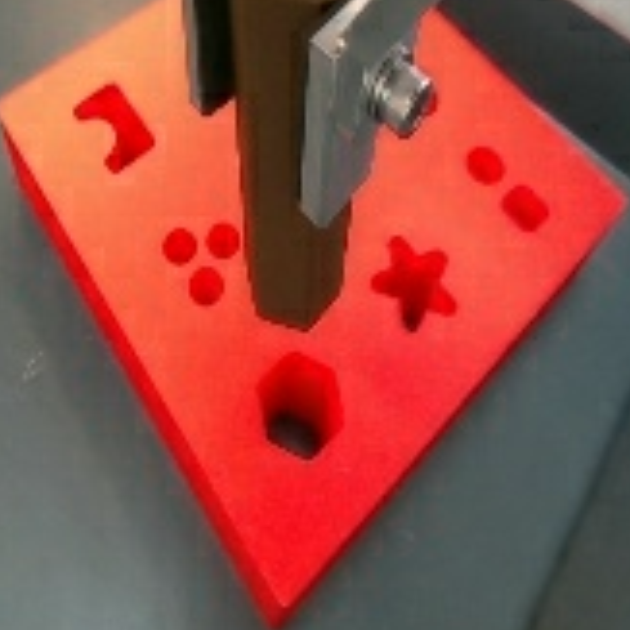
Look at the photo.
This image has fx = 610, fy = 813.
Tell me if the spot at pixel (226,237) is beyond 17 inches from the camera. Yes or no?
no
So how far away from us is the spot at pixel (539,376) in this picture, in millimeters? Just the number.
331
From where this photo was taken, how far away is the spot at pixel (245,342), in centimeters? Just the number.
25.8
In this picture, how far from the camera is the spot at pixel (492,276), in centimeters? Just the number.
28.8
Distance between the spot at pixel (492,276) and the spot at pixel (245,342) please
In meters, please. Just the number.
0.117
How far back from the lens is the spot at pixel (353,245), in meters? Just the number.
0.284
